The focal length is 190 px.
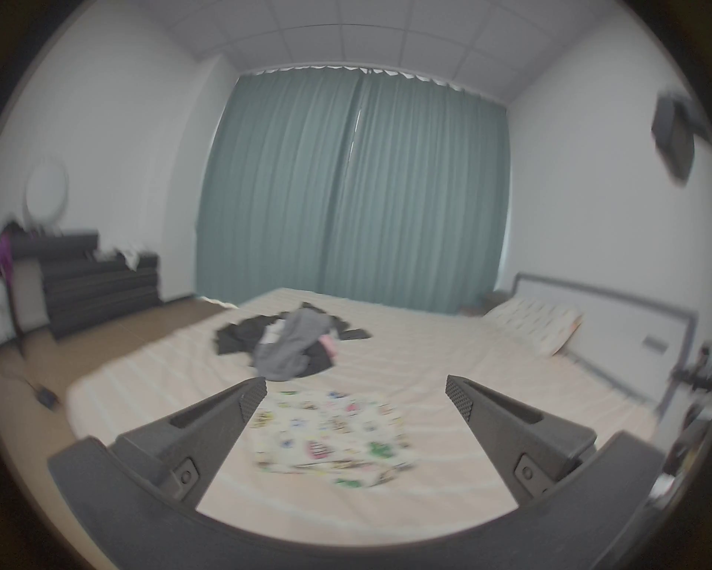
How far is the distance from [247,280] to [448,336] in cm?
186.6

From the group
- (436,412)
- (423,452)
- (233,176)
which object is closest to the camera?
(423,452)

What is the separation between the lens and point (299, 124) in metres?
1.547

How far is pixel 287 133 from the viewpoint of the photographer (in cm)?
156.8

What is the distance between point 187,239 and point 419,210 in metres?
2.433

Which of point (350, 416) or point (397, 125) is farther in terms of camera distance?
point (397, 125)

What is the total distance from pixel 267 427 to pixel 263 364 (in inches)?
8.50

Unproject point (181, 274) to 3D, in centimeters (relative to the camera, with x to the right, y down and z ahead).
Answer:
(-190.9, -11.6, 167.1)

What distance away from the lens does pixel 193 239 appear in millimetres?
1734

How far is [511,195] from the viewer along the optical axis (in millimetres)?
1508

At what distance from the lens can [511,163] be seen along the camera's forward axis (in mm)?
1482

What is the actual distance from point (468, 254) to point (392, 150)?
1226 mm

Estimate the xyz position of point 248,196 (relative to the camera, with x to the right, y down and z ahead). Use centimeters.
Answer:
(-108.3, -89.2, 169.0)

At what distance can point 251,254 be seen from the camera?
178.4cm

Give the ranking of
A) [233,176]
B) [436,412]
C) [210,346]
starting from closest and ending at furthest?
[436,412] < [210,346] < [233,176]

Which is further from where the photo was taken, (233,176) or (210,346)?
(233,176)

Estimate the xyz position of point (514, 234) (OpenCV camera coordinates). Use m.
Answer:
(1.524, -0.477, 1.475)

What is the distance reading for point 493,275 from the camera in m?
1.710

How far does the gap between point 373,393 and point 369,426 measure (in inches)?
5.65

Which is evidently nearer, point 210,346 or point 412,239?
point 210,346

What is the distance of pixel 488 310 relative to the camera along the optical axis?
1.624 metres

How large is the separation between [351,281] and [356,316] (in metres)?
0.693

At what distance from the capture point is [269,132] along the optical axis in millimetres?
1570
